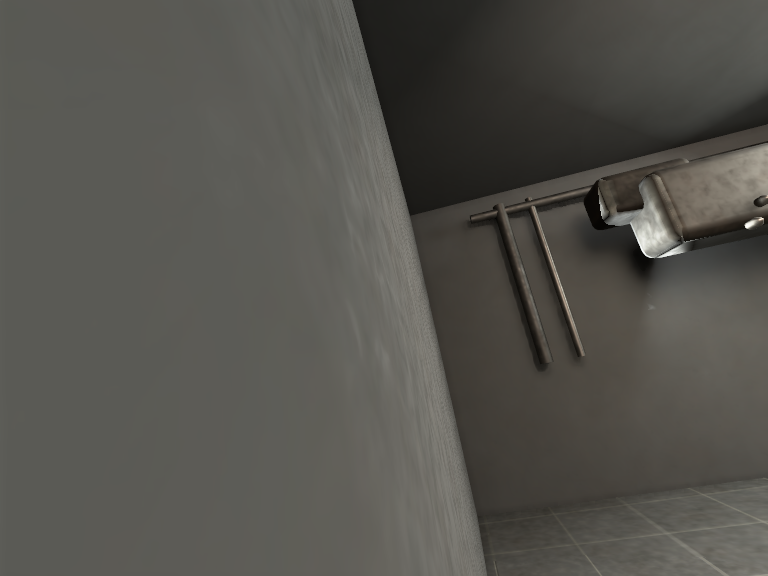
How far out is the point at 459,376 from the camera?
2796mm

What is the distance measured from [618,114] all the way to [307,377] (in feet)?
9.926

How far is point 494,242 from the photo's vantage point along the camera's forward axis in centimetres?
302.1

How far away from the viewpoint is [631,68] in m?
2.018

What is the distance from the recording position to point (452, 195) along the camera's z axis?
3023mm

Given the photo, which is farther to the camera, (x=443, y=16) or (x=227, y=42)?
(x=443, y=16)

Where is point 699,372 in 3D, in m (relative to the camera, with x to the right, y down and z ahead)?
(2.238, 0.599, 2.495)

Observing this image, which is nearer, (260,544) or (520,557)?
(260,544)

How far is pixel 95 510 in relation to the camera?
0.053m

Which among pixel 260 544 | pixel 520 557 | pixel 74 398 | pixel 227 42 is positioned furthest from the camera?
pixel 520 557

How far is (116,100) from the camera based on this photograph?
75 mm

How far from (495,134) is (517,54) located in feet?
1.941

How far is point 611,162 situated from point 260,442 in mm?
3647

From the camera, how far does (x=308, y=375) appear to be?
0.468 ft

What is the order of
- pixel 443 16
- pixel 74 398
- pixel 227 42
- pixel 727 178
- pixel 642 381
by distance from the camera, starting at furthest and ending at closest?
1. pixel 642 381
2. pixel 727 178
3. pixel 443 16
4. pixel 227 42
5. pixel 74 398

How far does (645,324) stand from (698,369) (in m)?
0.433

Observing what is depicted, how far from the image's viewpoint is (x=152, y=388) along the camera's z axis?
6.8cm

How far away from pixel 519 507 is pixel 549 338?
1.233 metres

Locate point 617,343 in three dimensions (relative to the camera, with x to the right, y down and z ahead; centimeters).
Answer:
(175.3, 41.7, 264.1)

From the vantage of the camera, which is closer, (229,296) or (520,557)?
(229,296)

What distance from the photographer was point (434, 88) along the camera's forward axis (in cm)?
190.3

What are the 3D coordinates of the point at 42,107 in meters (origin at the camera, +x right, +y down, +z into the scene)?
(-0.057, -0.030, 0.059)

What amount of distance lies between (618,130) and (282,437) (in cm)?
323.2
